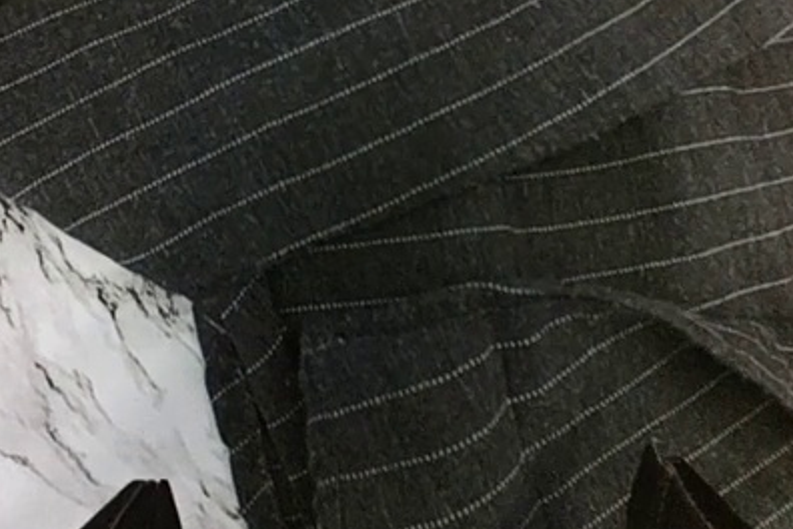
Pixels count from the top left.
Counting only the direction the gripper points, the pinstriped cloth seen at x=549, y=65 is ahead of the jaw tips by 69 mm.
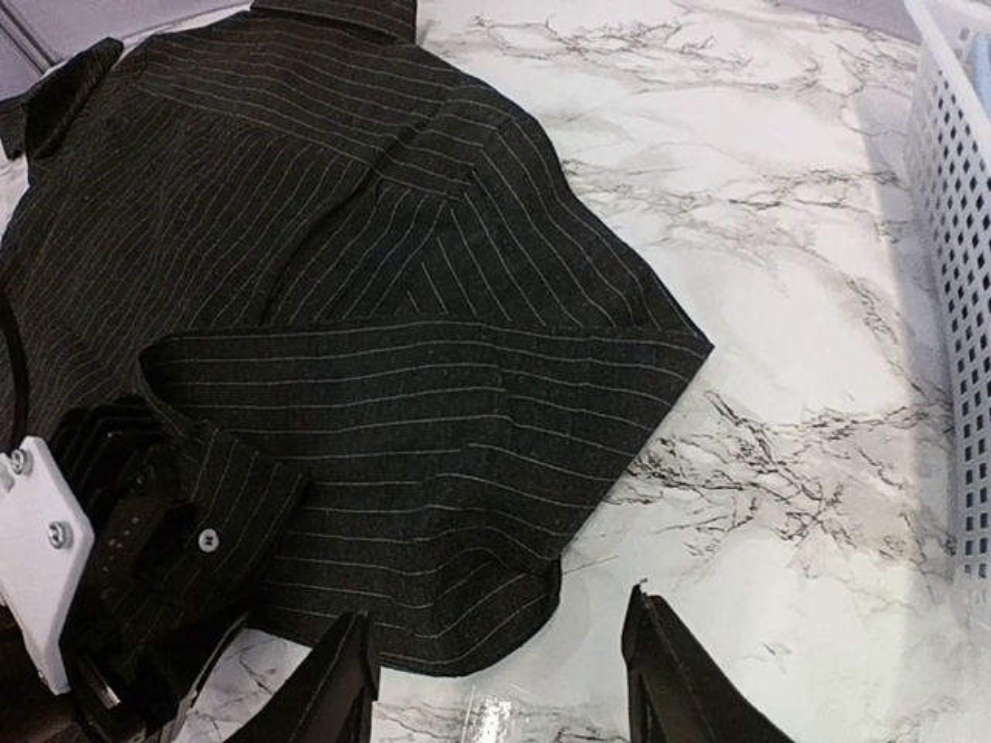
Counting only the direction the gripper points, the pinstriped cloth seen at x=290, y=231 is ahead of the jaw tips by 215 mm.
